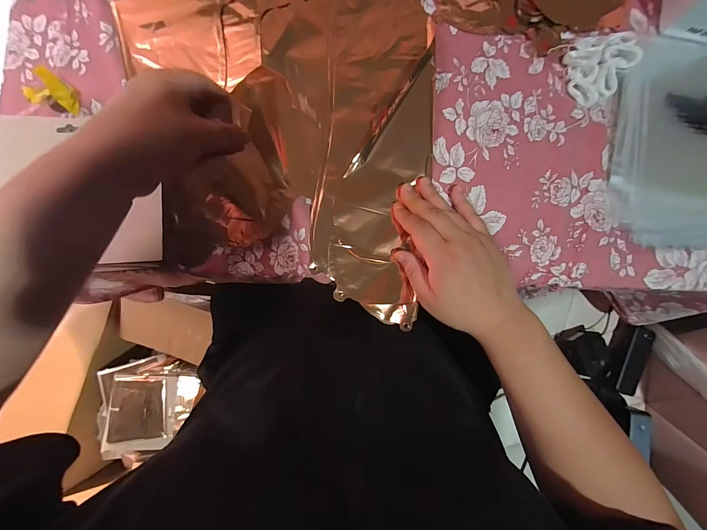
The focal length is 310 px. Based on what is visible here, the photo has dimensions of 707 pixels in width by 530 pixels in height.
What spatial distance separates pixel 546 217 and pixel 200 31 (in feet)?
1.566

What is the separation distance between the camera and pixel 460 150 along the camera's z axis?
381 millimetres

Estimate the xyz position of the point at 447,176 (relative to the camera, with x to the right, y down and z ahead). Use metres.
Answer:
(0.114, -0.107, 0.377)

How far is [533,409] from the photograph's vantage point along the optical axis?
0.317 metres

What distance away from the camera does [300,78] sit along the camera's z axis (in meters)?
0.372

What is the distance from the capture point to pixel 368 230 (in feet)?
1.213

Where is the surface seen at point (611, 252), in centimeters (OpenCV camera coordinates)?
(31.4, -1.5, 37.7)

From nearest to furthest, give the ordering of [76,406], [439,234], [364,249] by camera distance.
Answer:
[439,234] < [364,249] < [76,406]

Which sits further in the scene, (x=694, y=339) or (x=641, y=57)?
(x=694, y=339)

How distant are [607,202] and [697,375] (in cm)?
51.8

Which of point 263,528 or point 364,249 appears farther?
point 364,249

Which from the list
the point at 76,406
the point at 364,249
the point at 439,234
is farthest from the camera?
the point at 76,406

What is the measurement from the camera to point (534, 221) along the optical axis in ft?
1.236

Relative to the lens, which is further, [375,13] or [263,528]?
[375,13]

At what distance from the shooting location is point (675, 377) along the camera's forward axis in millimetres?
648

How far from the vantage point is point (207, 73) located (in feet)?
1.218

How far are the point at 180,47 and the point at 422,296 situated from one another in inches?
16.23

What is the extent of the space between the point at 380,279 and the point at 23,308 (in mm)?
314

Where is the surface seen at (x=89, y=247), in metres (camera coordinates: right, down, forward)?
(-0.231, -0.016, 0.272)

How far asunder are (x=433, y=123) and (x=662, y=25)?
32.3 centimetres

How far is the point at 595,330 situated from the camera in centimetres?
70.1

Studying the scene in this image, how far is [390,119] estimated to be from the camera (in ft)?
1.202

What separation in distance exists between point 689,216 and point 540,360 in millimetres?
291
